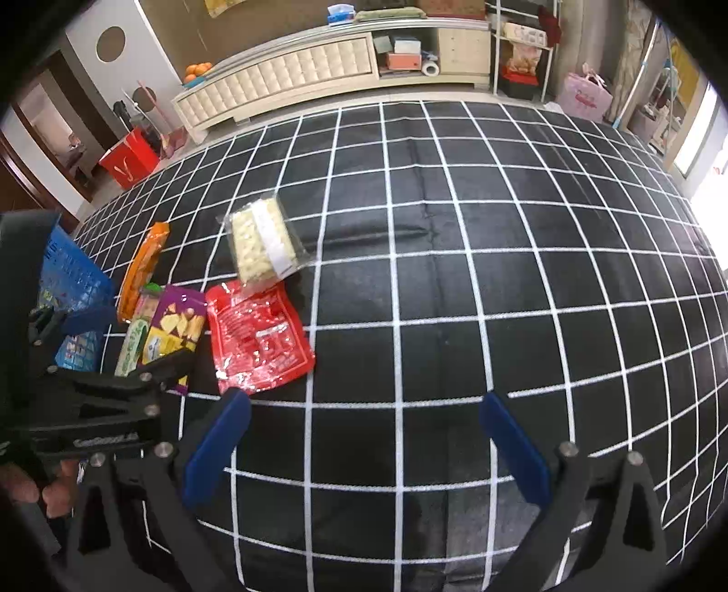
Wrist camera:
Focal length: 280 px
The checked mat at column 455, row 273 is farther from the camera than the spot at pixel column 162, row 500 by 123 mm.
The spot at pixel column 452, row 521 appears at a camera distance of 108 mm.
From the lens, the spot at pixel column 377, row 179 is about 209 mm away.
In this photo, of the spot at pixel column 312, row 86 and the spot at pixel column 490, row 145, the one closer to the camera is the spot at pixel column 490, row 145.
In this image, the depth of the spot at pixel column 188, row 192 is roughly 266 mm.
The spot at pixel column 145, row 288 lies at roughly 196 mm from the camera.
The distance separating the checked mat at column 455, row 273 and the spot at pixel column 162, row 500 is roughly 174 mm.
